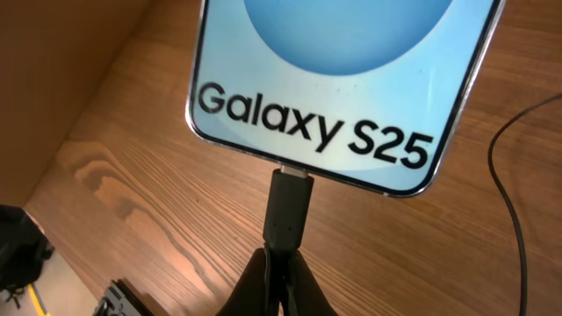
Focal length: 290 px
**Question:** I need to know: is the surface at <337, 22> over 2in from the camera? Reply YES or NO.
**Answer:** YES

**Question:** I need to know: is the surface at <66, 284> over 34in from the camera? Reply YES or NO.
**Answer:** YES

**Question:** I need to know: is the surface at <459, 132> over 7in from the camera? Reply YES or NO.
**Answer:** YES

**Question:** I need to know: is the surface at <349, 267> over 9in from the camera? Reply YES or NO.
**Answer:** YES

